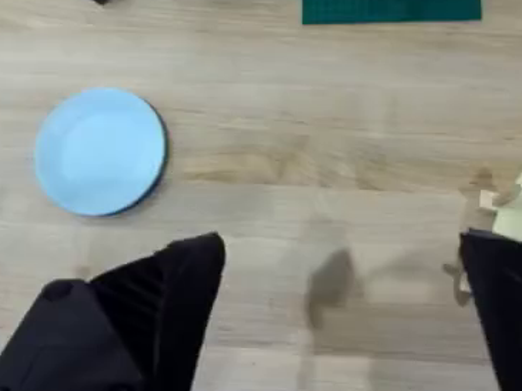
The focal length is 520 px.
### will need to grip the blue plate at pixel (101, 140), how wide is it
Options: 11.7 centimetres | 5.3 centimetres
11.7 centimetres

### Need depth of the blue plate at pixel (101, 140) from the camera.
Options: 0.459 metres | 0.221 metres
0.459 metres

